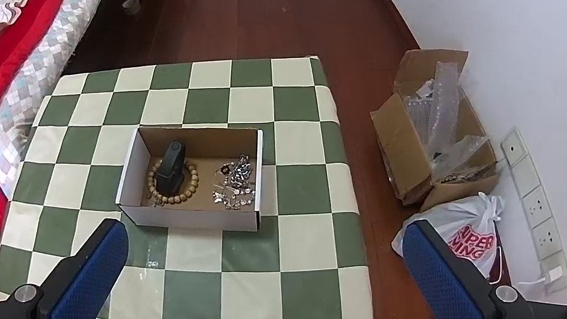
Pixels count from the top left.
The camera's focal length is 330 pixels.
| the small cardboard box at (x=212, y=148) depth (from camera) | 19.4 inches |
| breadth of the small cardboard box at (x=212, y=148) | 5.5 inches |
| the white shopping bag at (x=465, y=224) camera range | 27.2 inches |
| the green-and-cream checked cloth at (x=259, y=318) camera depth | 14.5 inches |
